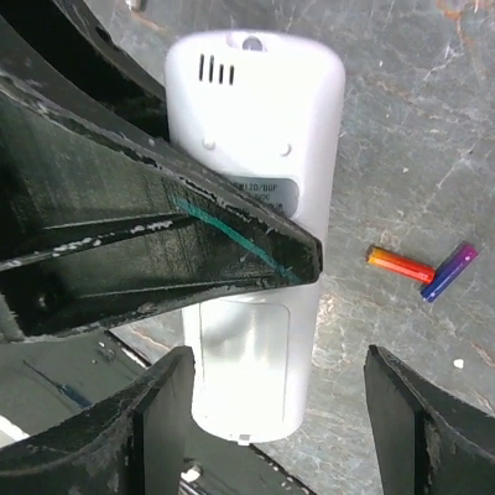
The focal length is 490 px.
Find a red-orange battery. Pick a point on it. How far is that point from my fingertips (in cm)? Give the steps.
Where the fingertips would meet: pixel (277, 357), depth ≈ 14.9 cm
Red-orange battery: pixel (381, 259), depth ≈ 30.6 cm
Ahead = object depth - fingertip depth = 30.6 - 14.9 = 15.7 cm
Right of the fingertips ≈ 6.3 cm
Down from the fingertips ≈ -4.3 cm
Straight-line distance = sqrt(ahead^2 + right^2 + down^2) = sqrt(15.7^2 + 6.3^2 + (-4.3)^2) = 17.5 cm
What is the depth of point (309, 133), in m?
0.119
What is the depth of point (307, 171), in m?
0.123
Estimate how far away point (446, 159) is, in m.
0.293
